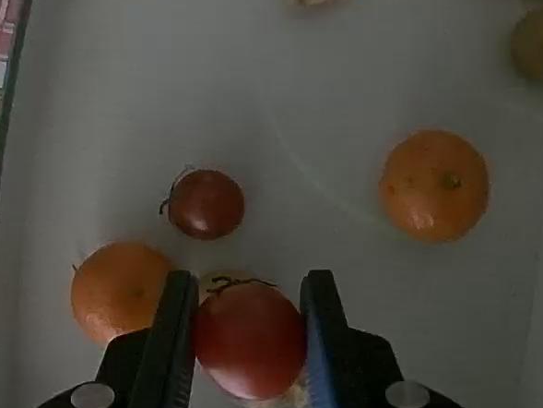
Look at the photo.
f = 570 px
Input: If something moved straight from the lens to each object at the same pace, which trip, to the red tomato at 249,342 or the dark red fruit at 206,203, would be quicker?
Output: the red tomato
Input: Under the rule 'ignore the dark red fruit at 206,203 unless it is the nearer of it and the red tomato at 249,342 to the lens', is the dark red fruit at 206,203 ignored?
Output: yes
